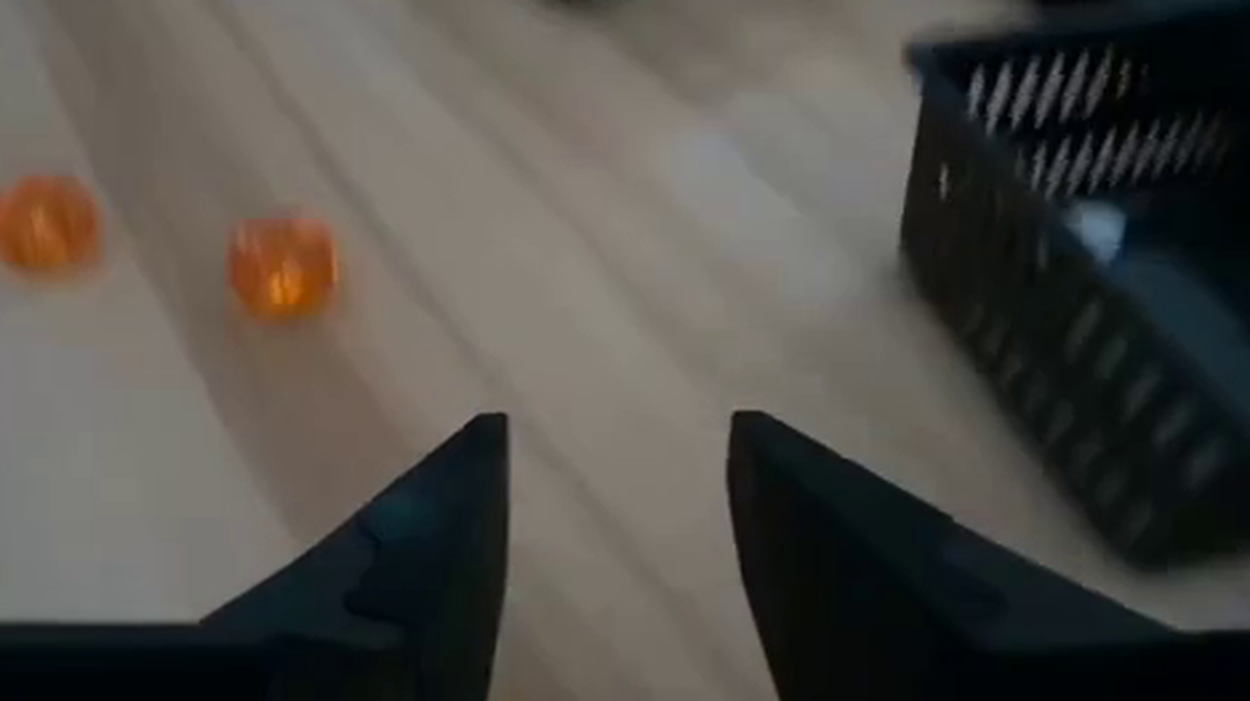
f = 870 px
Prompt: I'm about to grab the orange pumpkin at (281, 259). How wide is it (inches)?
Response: 0.9 in

